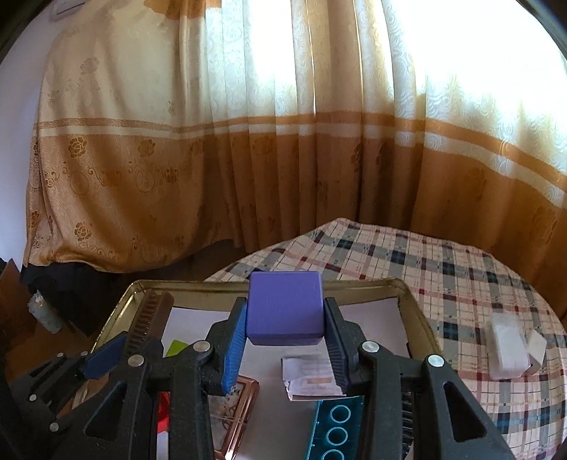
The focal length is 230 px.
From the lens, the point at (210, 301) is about 8 inches away.
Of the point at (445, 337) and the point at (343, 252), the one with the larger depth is the point at (343, 252).
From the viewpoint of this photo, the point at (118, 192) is 28 inches away.
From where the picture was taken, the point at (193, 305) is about 8 inches away.
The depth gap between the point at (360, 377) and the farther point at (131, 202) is 28 inches.
